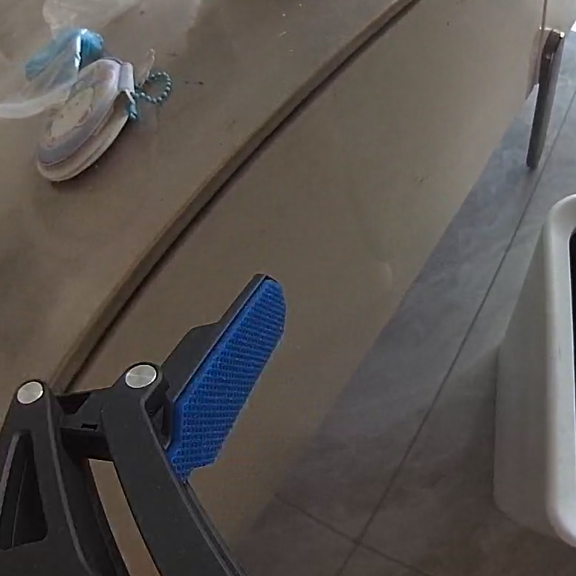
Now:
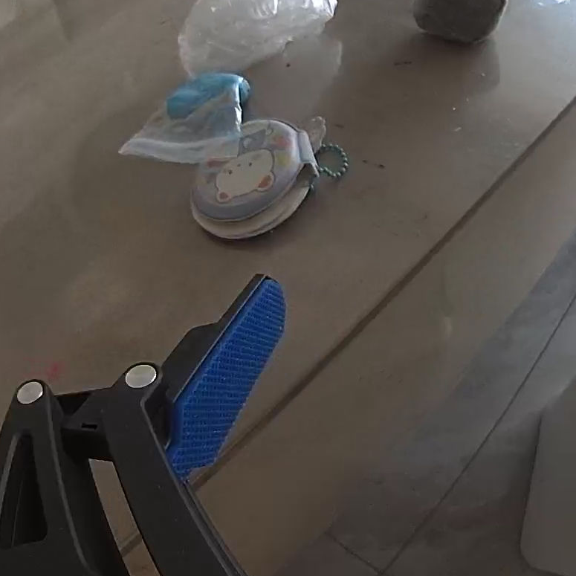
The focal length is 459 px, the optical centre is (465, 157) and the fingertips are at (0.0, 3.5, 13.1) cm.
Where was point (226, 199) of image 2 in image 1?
[54, 142]
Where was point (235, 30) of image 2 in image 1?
out of view
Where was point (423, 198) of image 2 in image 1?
[233, 106]
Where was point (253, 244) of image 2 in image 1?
[83, 181]
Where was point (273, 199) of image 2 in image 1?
[90, 131]
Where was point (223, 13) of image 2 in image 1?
out of view
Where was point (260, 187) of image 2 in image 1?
[80, 122]
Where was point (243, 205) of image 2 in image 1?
[65, 143]
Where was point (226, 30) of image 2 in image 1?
out of view
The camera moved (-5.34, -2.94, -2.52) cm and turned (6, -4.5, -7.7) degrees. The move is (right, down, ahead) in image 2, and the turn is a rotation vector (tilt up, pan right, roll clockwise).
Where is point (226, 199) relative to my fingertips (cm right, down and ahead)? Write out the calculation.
In image 1: (54, 142)
Lens distortion: too large to triangulate
Depth by eye ≈ 16.4 cm
Right of the camera ≈ -9.5 cm
Down from the camera ≈ 1.7 cm
From the fingertips = (right, down, depth) − fingertips = (-9.5, 1.7, 16.4) − (0.0, 3.5, 13.1) = (-9.5, -1.8, 3.3) cm
Between the fingers? no
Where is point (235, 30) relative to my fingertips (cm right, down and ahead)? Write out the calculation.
In image 1: out of view, so can't triangulate
Depth by eye ≈ 22.8 cm
Right of the camera ≈ -13.0 cm
Down from the camera ≈ -7.1 cm
From the fingertips = (right, down, depth) − fingertips = (-13.0, -7.1, 22.8) − (0.0, 3.5, 13.1) = (-13.0, -10.6, 9.7) cm
Between the fingers? no
